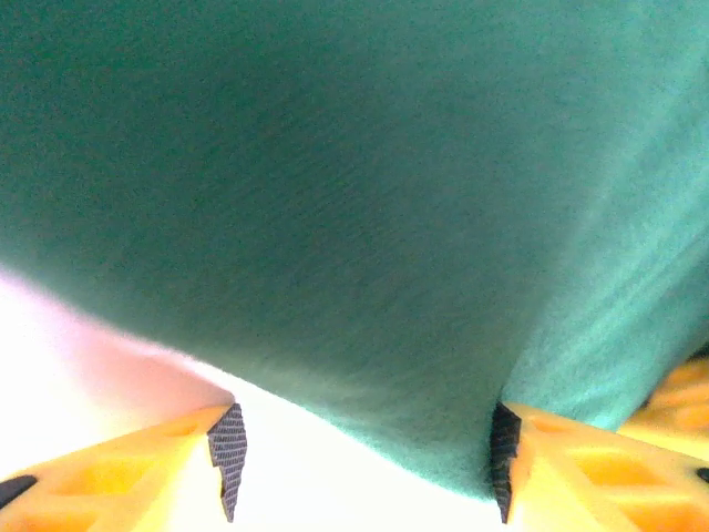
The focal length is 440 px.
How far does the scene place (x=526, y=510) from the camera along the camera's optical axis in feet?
0.24

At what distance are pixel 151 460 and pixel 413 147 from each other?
0.07m

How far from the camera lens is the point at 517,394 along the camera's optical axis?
0.10m

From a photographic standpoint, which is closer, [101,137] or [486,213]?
[101,137]

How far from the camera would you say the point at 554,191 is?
0.287 feet

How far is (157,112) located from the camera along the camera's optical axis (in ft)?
0.20

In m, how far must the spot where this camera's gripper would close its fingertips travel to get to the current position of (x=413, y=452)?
0.01

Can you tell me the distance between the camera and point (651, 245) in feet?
0.34

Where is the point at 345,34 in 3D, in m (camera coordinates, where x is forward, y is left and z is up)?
(0.064, 0.001, 0.034)

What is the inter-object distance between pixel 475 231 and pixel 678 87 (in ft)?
0.18

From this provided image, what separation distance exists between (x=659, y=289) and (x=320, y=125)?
100 mm

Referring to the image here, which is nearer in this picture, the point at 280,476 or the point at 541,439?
the point at 541,439

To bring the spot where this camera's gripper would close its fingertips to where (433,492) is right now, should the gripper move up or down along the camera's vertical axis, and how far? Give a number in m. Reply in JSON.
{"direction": "down", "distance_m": 0.022}

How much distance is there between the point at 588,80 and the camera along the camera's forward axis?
82 millimetres

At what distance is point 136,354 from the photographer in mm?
75

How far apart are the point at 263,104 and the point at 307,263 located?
0.03 m

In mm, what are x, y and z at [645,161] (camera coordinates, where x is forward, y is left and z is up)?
(95, -64, 23)

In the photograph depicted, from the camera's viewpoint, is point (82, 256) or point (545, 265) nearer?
point (82, 256)

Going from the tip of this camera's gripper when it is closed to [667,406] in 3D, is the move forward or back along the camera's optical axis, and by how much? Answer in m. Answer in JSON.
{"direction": "forward", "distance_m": 0.029}

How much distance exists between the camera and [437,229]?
3.22 inches

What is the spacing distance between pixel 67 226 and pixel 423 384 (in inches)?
2.64

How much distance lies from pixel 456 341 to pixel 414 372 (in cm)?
1.0

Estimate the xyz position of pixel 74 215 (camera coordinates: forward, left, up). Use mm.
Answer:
(63, 41, 7)

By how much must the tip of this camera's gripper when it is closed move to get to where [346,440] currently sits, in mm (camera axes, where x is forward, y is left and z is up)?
(3, 4, -4)

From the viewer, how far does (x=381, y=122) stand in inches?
2.84
